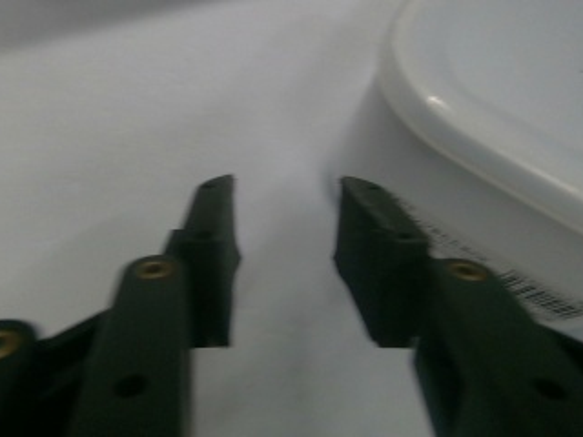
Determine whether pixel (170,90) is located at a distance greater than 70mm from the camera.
Yes.

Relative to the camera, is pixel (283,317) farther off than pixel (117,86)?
No.

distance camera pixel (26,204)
~122mm.

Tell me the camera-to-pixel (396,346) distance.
~85mm.

